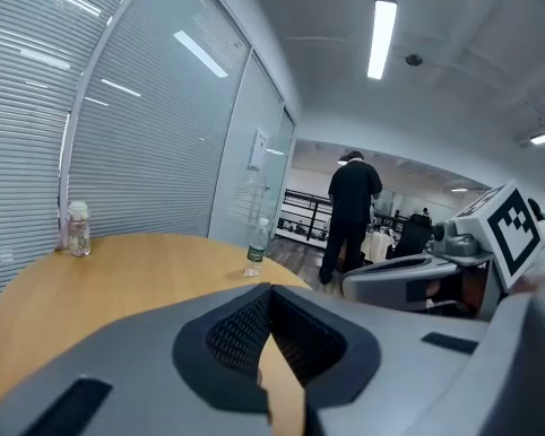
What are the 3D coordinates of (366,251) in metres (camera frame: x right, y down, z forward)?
(1.241, 0.454, 2.081)

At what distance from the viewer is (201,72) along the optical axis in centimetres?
83.1

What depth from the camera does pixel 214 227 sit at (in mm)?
1508

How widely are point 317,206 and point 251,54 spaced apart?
269.9cm

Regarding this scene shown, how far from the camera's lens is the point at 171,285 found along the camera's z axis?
46.5 cm

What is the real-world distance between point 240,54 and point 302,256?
8.799 feet

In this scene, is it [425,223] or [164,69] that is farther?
[425,223]

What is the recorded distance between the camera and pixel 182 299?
0.424 m

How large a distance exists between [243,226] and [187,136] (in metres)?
1.295

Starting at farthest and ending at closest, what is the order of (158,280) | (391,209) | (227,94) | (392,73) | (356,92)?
(391,209)
(356,92)
(392,73)
(227,94)
(158,280)

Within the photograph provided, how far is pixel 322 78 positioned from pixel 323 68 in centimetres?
22.9

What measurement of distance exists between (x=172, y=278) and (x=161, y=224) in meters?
0.616

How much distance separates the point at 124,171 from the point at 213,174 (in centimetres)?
69.7

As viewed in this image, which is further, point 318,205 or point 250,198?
point 318,205

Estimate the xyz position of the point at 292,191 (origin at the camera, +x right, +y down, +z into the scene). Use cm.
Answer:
(42.5, -56.9, 360.1)

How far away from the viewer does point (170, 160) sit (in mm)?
892

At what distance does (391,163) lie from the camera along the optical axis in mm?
3273

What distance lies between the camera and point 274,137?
85.45 inches

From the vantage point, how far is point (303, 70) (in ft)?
7.767

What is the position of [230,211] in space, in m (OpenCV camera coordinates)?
(-0.429, -0.061, 1.694)

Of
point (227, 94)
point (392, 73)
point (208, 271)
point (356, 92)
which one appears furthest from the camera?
point (356, 92)

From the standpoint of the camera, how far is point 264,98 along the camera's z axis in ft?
5.333

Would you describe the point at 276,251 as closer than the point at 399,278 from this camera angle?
No
